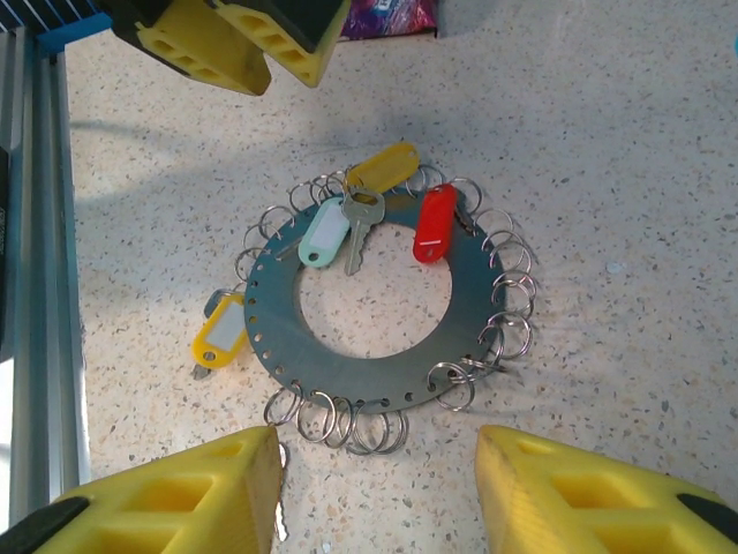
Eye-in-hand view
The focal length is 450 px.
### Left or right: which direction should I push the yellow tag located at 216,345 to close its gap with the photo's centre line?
Right

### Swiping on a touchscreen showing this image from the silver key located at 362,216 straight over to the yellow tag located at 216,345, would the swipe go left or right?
Left

